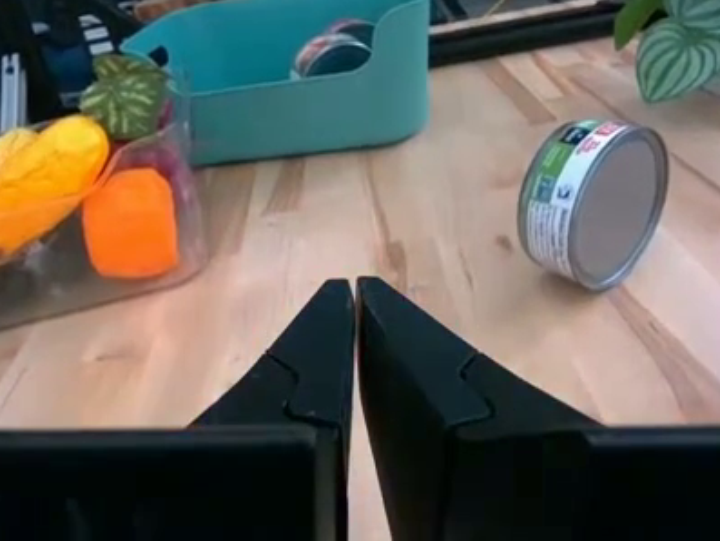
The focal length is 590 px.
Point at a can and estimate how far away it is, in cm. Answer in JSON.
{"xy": [593, 200], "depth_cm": 28.0}
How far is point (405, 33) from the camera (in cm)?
46.3
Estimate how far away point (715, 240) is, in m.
0.329
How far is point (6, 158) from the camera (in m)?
0.371
